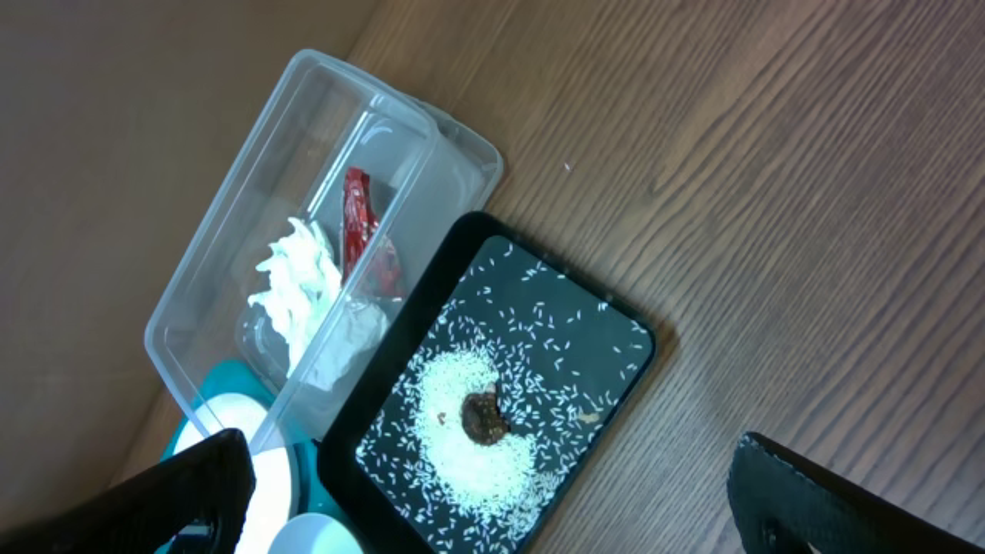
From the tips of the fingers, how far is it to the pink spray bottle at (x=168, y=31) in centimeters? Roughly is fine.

I don't see a pink spray bottle.

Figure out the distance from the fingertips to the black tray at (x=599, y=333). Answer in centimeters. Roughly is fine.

about 30 centimetres

